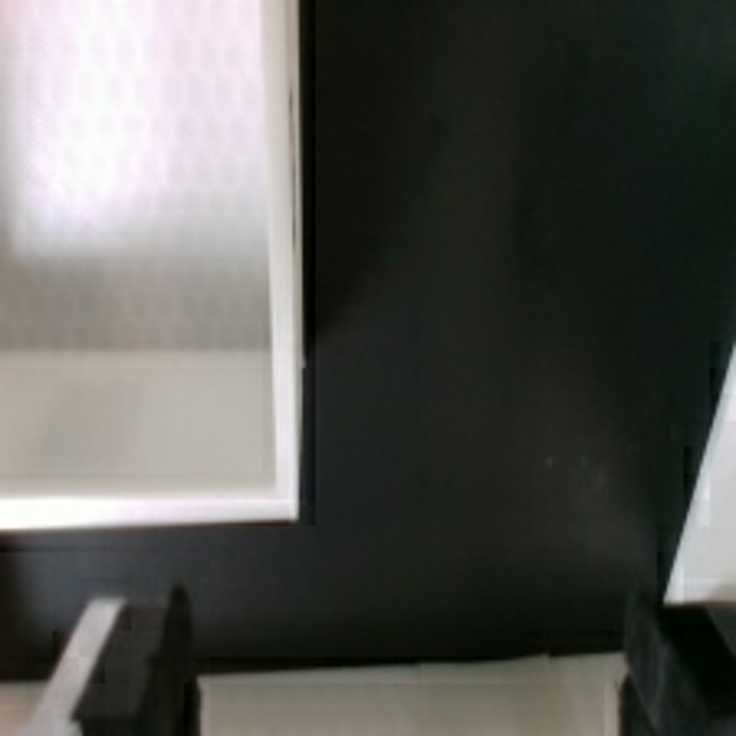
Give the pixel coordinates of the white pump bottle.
No white pump bottle in view.
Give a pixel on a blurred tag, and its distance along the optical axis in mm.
Blurred tag not found.
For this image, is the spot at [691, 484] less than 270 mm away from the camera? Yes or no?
Yes.
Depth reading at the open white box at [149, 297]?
150 mm.
